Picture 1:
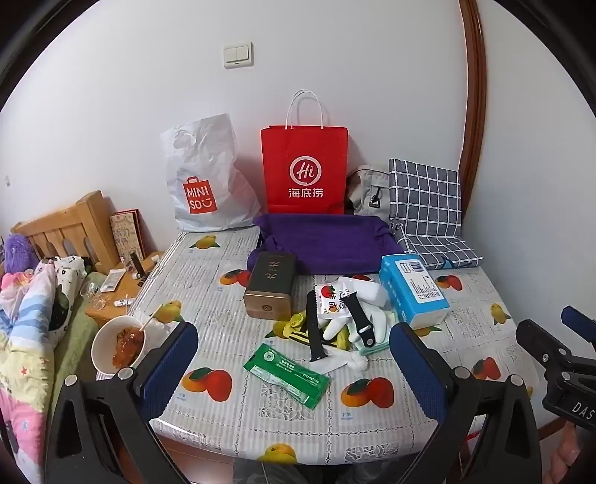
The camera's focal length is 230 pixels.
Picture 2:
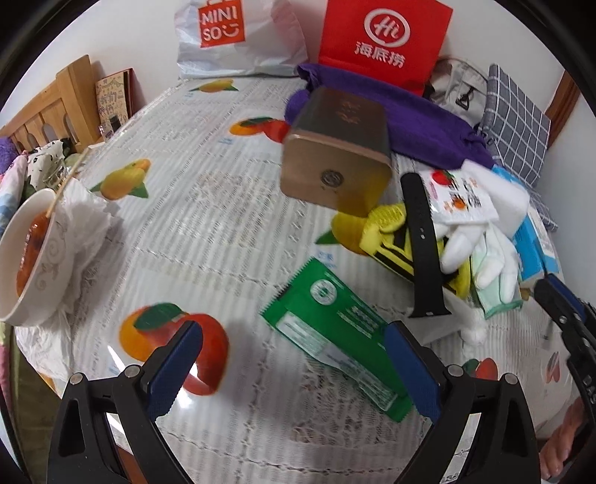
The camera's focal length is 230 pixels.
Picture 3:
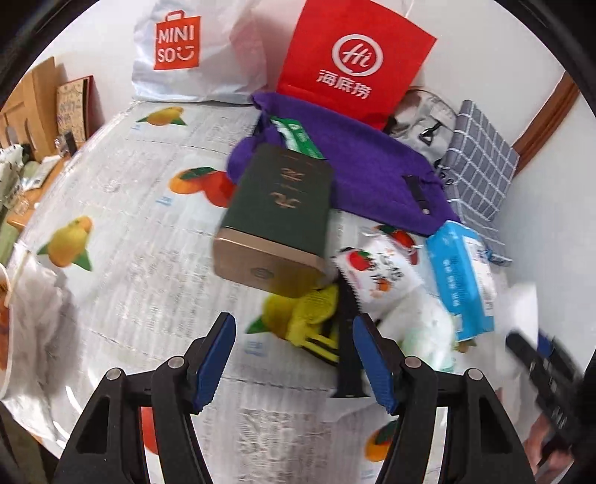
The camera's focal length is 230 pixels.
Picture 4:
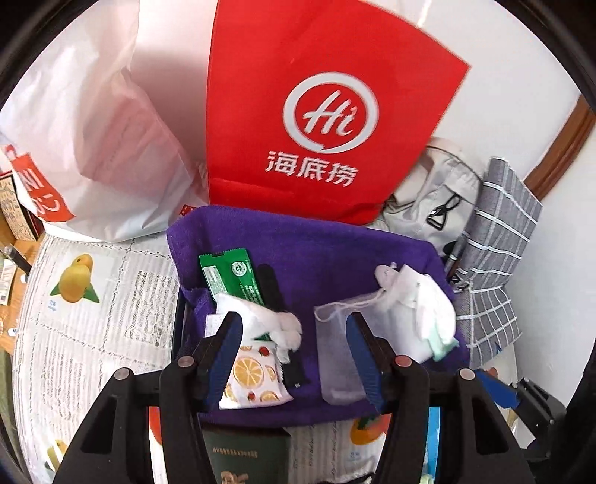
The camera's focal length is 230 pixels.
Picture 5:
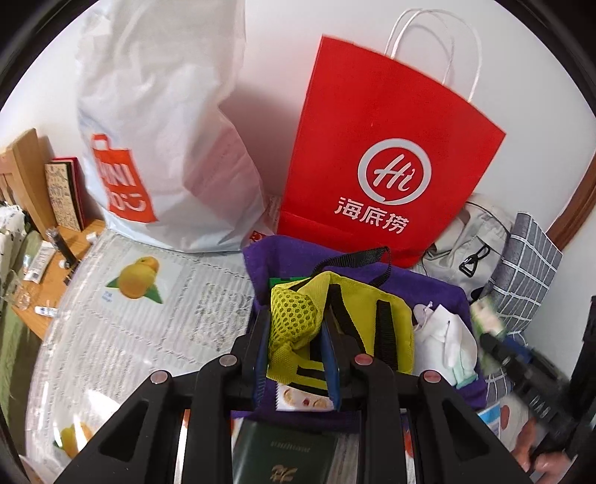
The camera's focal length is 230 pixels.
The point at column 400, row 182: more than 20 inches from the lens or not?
no
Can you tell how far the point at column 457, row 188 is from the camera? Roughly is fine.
about 8 inches
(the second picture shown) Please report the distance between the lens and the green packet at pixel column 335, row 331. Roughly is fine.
about 5 inches
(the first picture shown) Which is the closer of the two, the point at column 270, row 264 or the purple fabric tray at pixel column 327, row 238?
the point at column 270, row 264
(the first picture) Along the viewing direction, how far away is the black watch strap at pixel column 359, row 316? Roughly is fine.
about 13 inches
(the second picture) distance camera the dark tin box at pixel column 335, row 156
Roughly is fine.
about 6 inches
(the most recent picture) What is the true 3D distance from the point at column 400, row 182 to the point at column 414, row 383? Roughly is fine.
about 9 inches
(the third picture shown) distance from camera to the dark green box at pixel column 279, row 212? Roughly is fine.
about 6 inches
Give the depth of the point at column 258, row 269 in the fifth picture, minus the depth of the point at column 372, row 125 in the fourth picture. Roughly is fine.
3 inches
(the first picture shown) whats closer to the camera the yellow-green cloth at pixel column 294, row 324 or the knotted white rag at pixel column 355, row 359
the knotted white rag
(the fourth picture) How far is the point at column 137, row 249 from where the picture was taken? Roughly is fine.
about 9 inches
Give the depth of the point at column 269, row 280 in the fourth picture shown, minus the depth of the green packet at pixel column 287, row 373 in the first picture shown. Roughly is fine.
-3 inches
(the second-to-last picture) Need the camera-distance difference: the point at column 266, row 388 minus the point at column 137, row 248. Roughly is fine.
about -2 inches
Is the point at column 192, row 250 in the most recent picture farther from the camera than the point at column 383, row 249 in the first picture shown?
no
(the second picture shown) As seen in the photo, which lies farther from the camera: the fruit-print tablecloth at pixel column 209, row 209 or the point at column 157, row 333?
the fruit-print tablecloth at pixel column 209, row 209
